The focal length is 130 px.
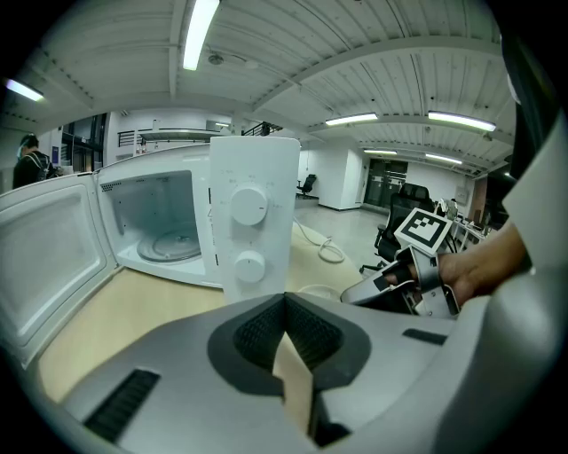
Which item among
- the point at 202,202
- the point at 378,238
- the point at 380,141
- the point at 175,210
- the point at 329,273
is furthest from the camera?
the point at 380,141

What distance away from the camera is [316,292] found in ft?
0.88

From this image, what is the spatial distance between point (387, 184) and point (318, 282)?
6717 mm

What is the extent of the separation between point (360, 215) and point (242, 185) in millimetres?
5271

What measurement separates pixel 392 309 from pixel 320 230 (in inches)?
114.87

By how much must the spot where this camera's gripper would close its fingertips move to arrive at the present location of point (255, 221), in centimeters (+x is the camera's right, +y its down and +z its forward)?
(-3.6, -5.9, 2.3)

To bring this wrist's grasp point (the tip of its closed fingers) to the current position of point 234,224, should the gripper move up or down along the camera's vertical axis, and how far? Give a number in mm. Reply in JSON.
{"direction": "up", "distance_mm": 56}

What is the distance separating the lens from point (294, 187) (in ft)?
0.46

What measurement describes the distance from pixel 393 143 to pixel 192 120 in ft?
21.76

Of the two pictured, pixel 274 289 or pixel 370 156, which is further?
pixel 370 156

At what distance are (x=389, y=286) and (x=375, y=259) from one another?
2320mm

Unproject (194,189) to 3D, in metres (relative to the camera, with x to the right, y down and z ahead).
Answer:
(-0.123, -0.053, 0.164)

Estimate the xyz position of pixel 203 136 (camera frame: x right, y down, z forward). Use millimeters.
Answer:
(-1695, -1944, 2287)

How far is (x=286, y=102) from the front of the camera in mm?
2460

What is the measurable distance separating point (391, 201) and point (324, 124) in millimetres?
3506

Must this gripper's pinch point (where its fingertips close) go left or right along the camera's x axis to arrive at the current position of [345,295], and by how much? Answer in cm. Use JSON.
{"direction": "right", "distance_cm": 8.8}

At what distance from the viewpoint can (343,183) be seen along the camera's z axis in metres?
4.50

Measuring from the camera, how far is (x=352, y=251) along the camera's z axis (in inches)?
84.62

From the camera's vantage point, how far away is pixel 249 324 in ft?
0.20

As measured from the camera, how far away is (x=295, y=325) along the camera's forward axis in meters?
0.08

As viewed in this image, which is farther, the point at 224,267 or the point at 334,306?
the point at 224,267

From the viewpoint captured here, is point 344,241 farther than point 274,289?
Yes

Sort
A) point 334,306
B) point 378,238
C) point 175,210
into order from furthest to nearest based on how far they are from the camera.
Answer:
point 378,238 > point 175,210 > point 334,306

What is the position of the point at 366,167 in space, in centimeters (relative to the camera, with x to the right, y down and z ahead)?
(371.1, -266.6, 510.3)

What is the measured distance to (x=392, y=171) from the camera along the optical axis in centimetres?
460.4

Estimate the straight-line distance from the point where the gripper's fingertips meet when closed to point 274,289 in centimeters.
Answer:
9.1

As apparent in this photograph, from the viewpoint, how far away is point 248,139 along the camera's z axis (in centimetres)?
11.9
